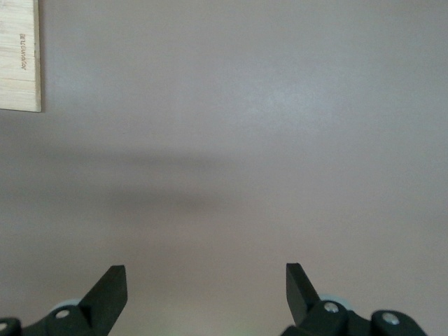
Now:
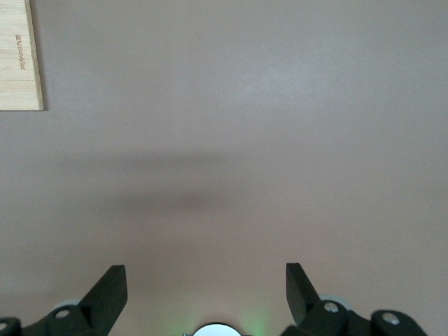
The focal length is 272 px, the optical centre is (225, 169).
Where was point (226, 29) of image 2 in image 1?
[234, 48]
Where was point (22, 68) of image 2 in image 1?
[23, 67]
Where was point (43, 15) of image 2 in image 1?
[50, 17]
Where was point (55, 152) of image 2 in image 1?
[48, 156]
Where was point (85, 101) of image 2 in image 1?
[84, 106]
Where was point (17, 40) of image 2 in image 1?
[21, 39]
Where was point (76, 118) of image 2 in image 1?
[73, 123]
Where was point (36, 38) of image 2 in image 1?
[41, 38]
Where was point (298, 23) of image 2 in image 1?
[307, 48]
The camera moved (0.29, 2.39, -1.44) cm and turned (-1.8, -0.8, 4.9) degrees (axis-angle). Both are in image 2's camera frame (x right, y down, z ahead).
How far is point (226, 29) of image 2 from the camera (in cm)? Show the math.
In image 1: (234, 48)
Lens distortion: small
Corrected for the turn = (234, 48) rotated by (1.8, 0.8, -4.9) degrees = (227, 37)
Shift in y = 37 - 29 = 8 px, too small to triangulate
Estimated depth ≈ 56.1 cm
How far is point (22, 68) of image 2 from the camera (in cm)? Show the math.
In image 1: (23, 67)
Lens distortion: small
Corrected for the turn = (23, 67) rotated by (1.8, 0.8, -4.9) degrees = (18, 76)
Shift in y = 76 - 68 = 8 px, too small to triangulate
Estimated depth ≈ 58.0 cm
